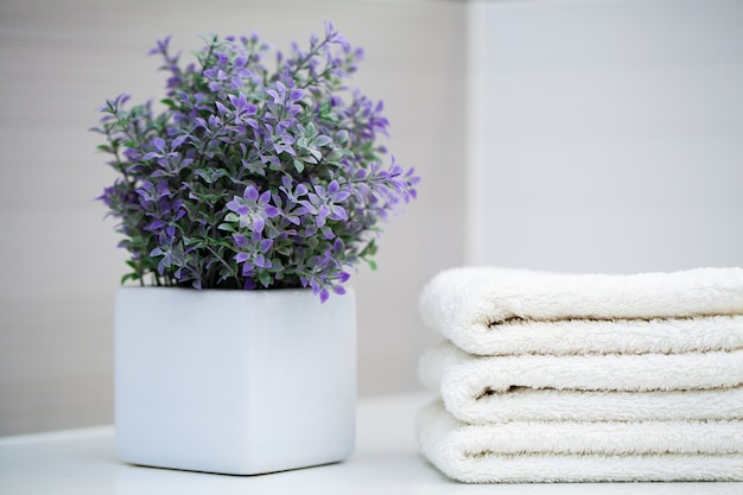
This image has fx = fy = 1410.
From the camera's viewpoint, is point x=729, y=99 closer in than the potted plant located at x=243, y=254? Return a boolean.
false
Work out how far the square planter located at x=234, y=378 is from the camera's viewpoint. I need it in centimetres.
Around 69.2 centimetres.
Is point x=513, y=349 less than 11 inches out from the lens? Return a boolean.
false
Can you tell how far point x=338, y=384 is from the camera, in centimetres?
It's about 73.0 centimetres away.
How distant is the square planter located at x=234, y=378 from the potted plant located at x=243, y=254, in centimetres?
Roughly 6.4 centimetres in a straight line.
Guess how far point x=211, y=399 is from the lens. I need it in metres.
Approximately 0.698 metres.
